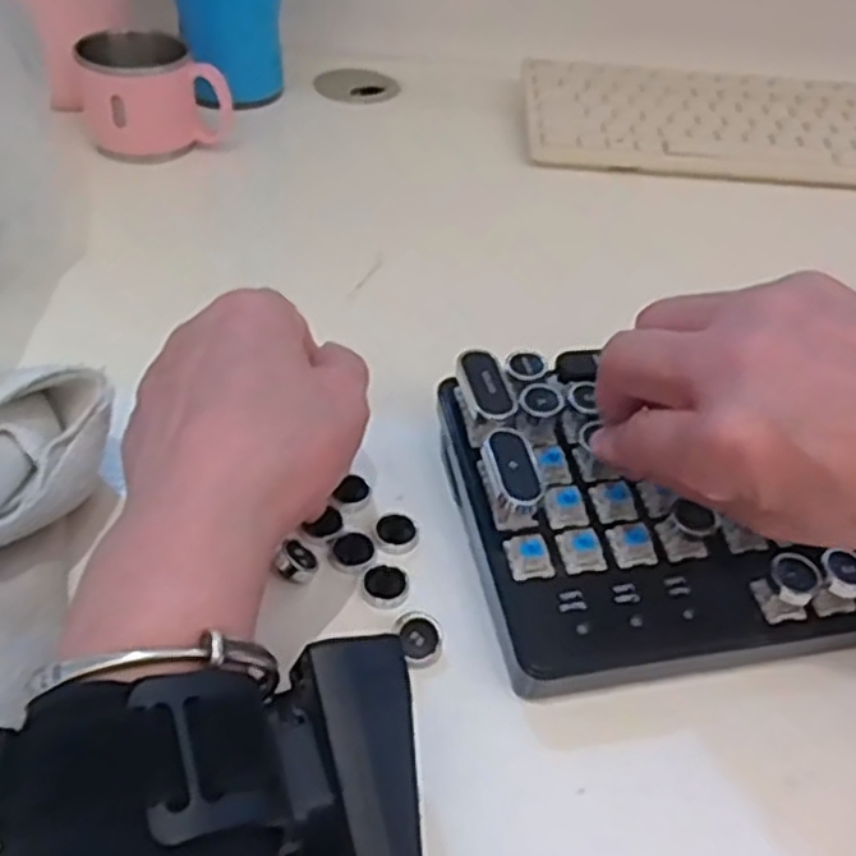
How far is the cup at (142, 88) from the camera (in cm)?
53.3
